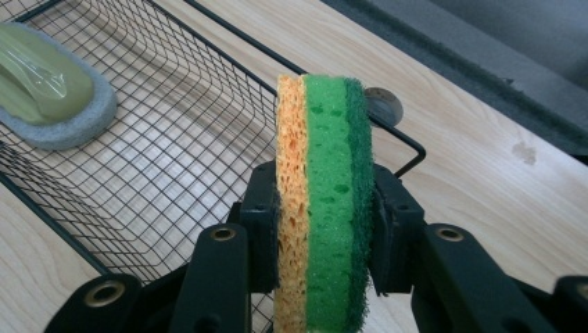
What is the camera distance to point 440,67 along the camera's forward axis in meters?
1.076

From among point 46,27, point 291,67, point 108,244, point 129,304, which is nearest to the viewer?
point 129,304

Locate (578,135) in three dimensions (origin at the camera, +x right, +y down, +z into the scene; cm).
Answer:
(99.2, -11.1, 103.7)

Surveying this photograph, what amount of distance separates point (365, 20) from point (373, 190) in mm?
1206

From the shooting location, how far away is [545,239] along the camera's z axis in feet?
0.877

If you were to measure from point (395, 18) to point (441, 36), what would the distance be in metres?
0.186

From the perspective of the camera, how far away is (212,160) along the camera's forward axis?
0.261m

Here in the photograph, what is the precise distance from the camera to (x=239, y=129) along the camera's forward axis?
0.275 metres

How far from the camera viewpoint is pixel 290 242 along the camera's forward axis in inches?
3.20

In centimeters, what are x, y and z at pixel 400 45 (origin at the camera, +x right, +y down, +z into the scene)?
(39.2, -44.7, 109.5)

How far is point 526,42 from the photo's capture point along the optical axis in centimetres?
117.7

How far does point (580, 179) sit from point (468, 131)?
0.118 metres

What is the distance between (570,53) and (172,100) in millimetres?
1556

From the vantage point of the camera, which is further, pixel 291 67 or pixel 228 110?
pixel 228 110

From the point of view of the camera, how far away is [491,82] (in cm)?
107.3

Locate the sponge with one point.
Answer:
(322, 201)

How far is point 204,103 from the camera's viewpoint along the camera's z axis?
0.281m

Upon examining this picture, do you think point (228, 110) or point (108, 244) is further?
point (228, 110)
